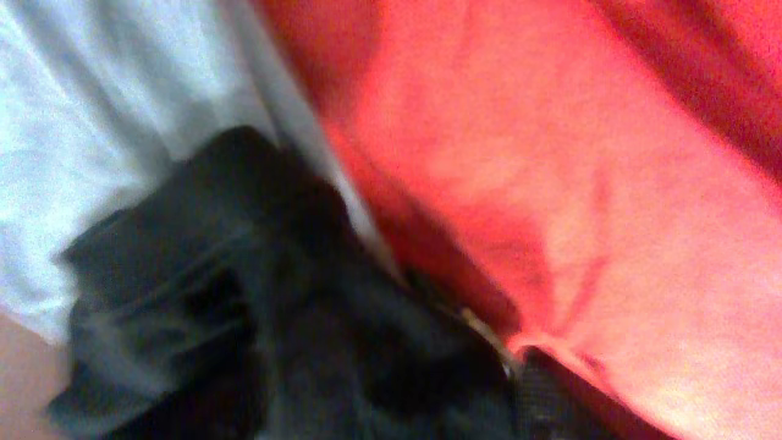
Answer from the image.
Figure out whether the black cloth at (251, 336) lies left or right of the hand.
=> Left
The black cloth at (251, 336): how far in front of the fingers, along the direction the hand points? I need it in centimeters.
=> 0.6 centimeters
